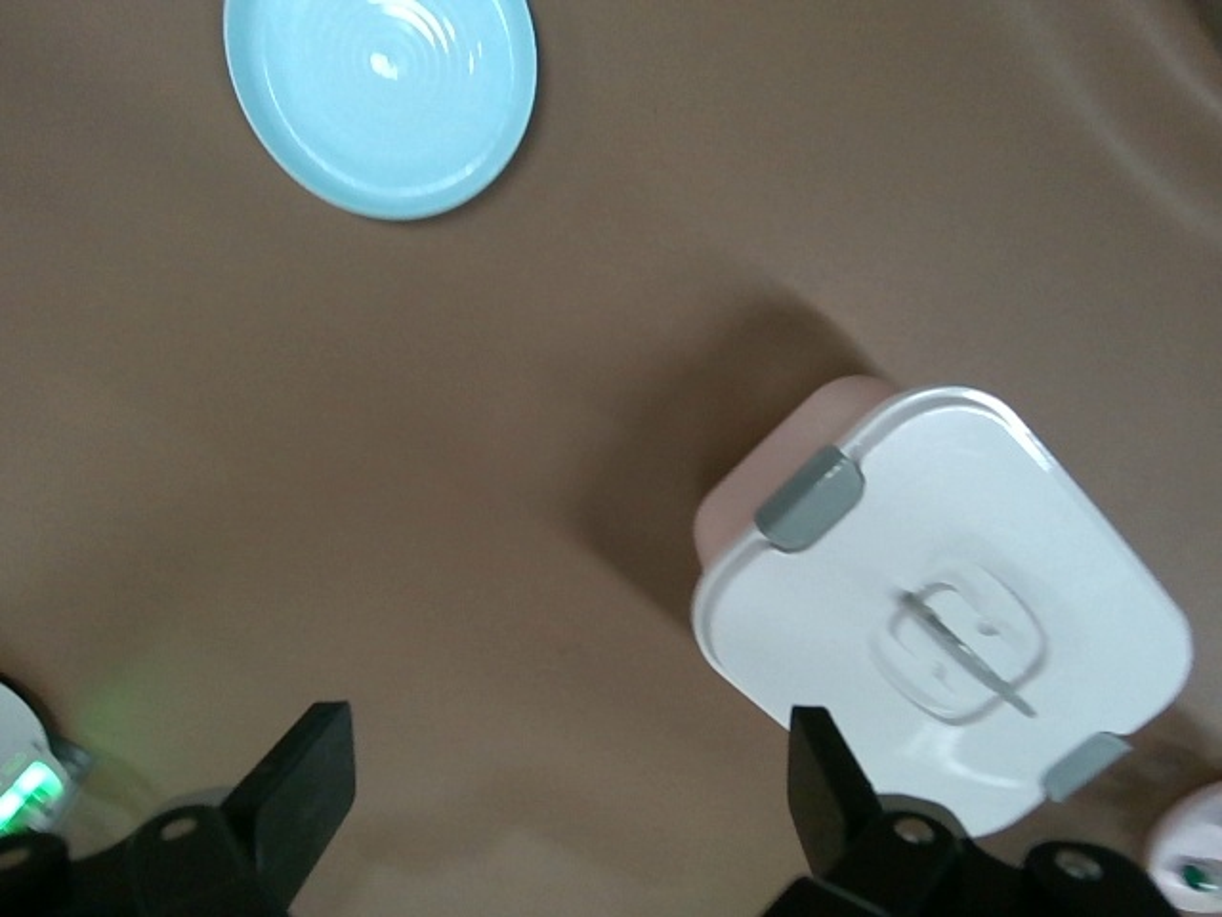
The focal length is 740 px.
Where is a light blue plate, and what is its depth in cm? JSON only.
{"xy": [392, 104], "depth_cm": 46.7}
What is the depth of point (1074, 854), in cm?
9.7
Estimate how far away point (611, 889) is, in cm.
73.9
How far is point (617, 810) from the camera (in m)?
0.702
